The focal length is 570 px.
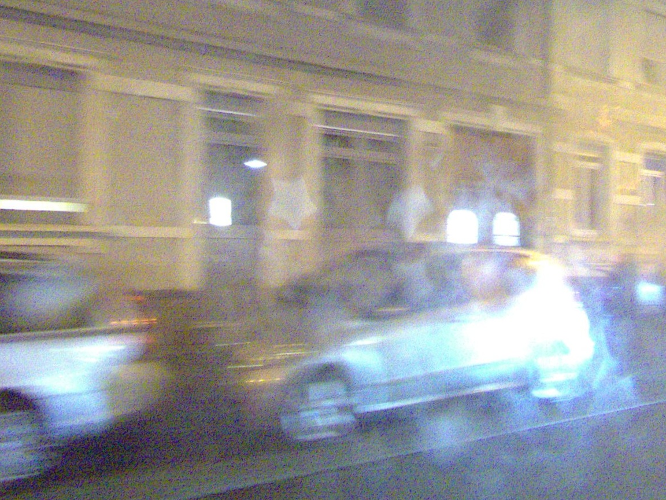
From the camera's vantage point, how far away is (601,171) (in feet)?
41.9

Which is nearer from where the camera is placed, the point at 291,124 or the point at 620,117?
the point at 291,124

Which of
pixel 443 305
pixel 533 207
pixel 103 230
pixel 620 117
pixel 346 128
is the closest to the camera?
pixel 443 305

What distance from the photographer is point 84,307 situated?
413 centimetres

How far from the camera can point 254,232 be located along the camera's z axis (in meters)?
9.32

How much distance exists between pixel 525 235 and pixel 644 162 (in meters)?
4.47

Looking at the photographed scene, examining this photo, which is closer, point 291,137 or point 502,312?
point 502,312

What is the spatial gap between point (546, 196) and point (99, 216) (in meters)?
8.52

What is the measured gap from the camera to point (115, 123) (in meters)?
8.16

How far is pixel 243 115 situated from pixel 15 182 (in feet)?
10.8

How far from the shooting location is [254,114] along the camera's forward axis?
9293 millimetres

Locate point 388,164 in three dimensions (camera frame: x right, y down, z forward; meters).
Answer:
(1.02, -1.52, 10.43)

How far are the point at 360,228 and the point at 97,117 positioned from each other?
447 cm

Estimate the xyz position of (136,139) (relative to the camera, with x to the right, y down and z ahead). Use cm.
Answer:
(-276, -151, 829)

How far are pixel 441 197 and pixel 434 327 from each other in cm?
588

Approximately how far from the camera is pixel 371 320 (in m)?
4.77

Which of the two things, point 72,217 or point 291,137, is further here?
point 291,137

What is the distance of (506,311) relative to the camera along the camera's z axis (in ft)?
17.6

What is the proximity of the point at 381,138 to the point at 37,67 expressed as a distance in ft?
17.8

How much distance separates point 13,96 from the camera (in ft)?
25.6

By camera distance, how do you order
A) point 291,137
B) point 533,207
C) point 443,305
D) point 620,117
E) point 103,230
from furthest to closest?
point 620,117 → point 533,207 → point 291,137 → point 103,230 → point 443,305

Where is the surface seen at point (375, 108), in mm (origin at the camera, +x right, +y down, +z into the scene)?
(764, -2407, 9981)

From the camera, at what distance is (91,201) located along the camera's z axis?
8002 mm
